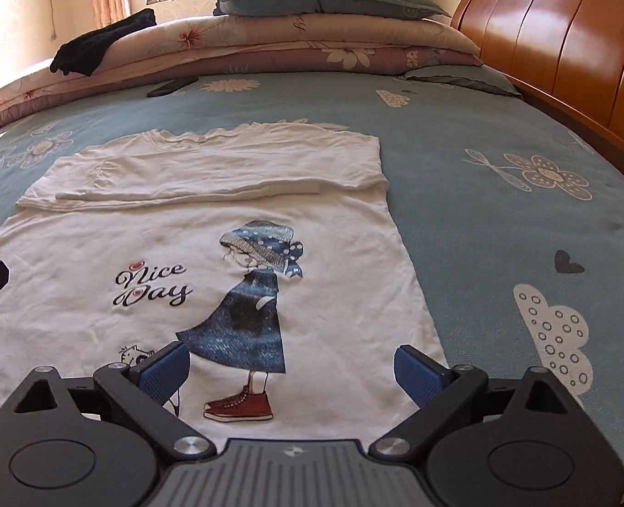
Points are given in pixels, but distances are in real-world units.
A straight line from pixel <51, 245> to pixel <13, 342> would be 126 millimetres long.
The range from the camera to the blue flowered bed @ <488, 228> is 315 millimetres.
Measured from the camera, the stacked quilts @ <285, 45> are 885 millimetres away.
Comparing how far pixel <13, 342> and pixel <532, 278> are from the camera, the farther is pixel <532, 278>.
The segment joining the stacked quilts @ <285, 45> and the blue flowered bed @ <488, 228> has a length of 863 millimetres.
Of pixel <51, 245> and pixel <155, 185>, the camera is closer to pixel <51, 245>.
